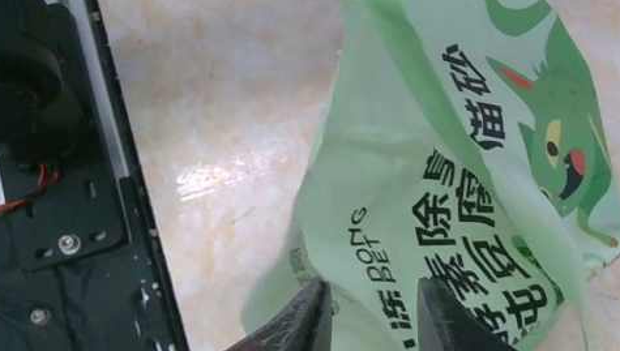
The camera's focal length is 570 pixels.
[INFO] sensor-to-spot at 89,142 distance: 0.43 meters
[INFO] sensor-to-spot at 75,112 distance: 0.41 meters
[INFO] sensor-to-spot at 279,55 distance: 0.45 meters
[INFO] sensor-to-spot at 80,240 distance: 0.40 meters
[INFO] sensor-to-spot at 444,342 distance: 0.09 meters
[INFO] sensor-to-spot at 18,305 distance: 0.39 meters
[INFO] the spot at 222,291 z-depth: 0.40 meters
